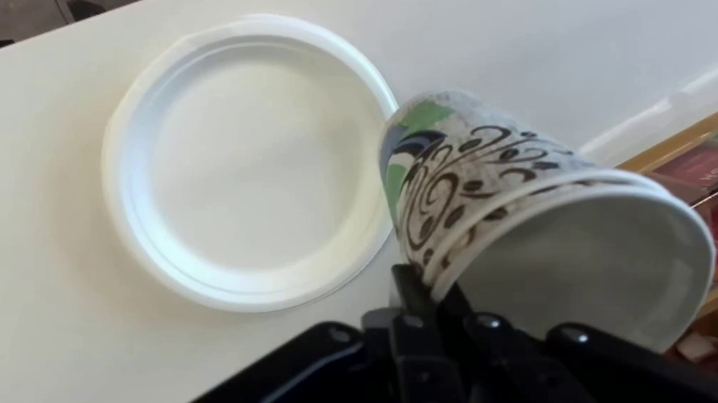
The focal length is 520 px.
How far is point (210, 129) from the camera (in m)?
0.380
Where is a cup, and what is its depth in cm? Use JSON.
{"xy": [565, 241], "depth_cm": 19.2}
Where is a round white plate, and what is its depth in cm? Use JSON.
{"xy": [244, 189], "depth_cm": 40.2}
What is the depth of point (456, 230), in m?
0.147
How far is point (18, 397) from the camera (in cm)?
41.3
